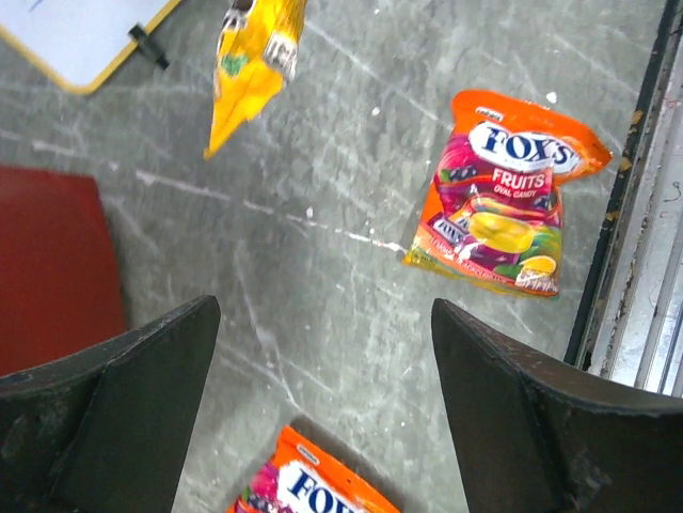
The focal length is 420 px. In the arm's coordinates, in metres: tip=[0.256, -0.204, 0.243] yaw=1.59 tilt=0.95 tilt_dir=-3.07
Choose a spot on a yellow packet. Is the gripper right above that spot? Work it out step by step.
Yellow packet: pixel (257, 50)
Going straight down, the gripper lands at: (367, 299)
Error right in the picture ≈ -0.043 m
Error up in the picture ≈ 0.119 m
Picture right, in the arm's axes = (cos(yaw), sin(yaw)) = (cos(1.59), sin(1.59)) = (-0.019, 1.000)
Picture up, in the arm's axes = (-sin(yaw), cos(yaw)) = (-1.000, -0.019)
Move = error right * picture right + error up * picture up = -0.043 * (-0.019, 1.000) + 0.119 * (-1.000, -0.019) = (-0.118, -0.045) m
New position = tip + move = (0.256, -0.204) + (-0.118, -0.045) = (0.138, -0.249) m
Length of the move = sqrt((-0.118)^2 + (-0.045)^2) = 0.126 m
Lined up (within 0.02 m)? 0.126 >= 0.02, so no
